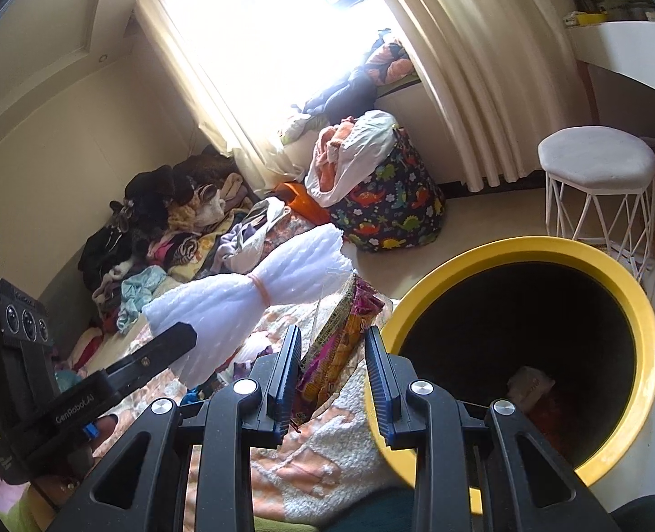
| the bin at 561,249 or the spot at 128,165 in front | bin at 561,249 |
| the spot at 475,236 distance to camera (meters) | 1.05 |
| distance to the spot at 192,146 minus distance to the spot at 512,381 (meters) | 1.87 |
| camera-to-spot at 193,221 distance (meters) | 1.64 |
| lens-to-spot at 442,233 distance (meters) | 1.18 |
| viewer distance to the spot at 229,268 (meters) | 1.51 |
| 3D distance between the bin at 561,249 and the spot at 229,268 (meters) | 1.53 |
